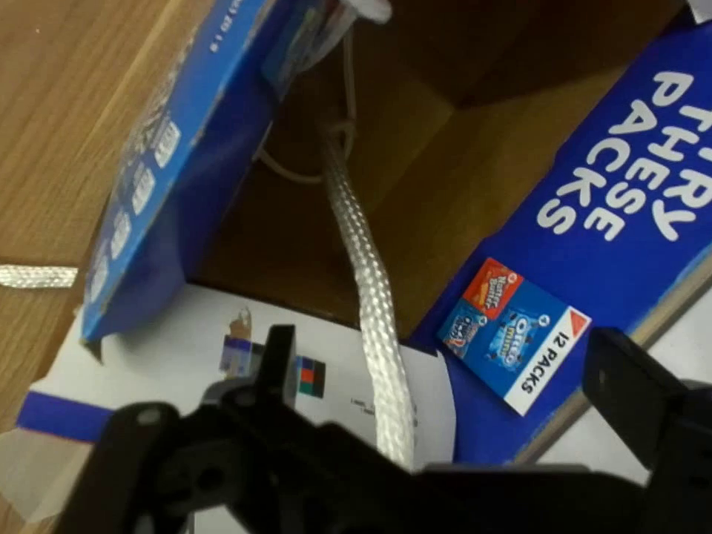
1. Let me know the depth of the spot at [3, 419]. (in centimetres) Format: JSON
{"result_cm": 39.8}
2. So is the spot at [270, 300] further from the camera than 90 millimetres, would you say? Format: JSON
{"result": true}
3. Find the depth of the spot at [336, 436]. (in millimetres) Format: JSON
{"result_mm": 94}
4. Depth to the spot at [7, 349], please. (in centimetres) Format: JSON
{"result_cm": 37.6}
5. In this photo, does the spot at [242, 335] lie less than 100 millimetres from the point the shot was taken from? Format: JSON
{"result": false}
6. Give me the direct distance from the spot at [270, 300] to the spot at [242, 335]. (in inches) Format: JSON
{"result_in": 0.9}
